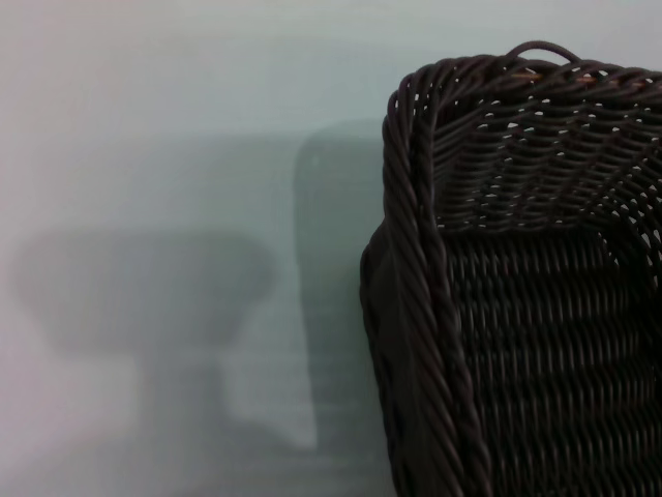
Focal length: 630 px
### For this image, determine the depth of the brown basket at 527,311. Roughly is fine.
31 cm.

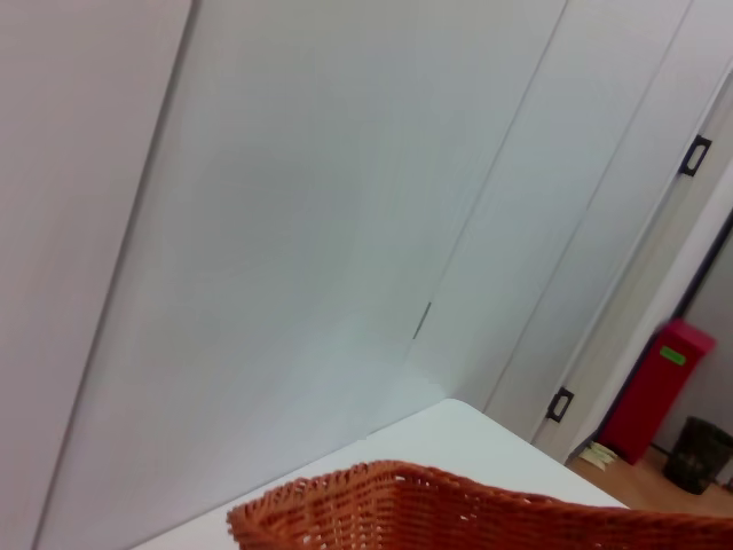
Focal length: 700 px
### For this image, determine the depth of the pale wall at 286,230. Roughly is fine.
42 cm.

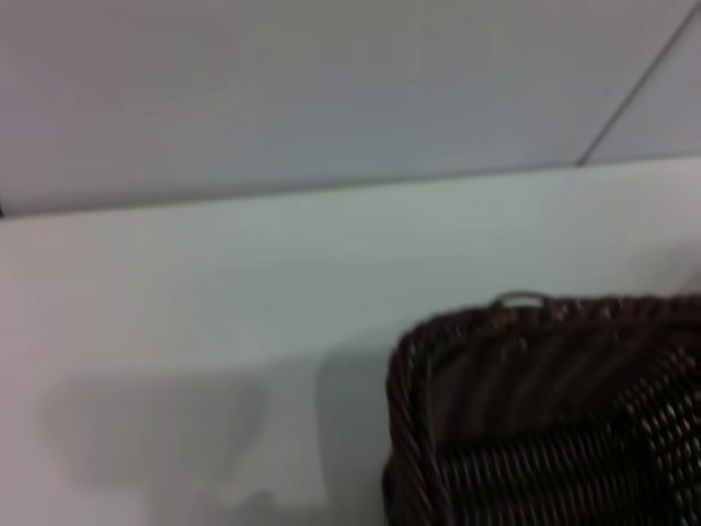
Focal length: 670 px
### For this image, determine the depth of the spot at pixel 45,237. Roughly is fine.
38 cm.

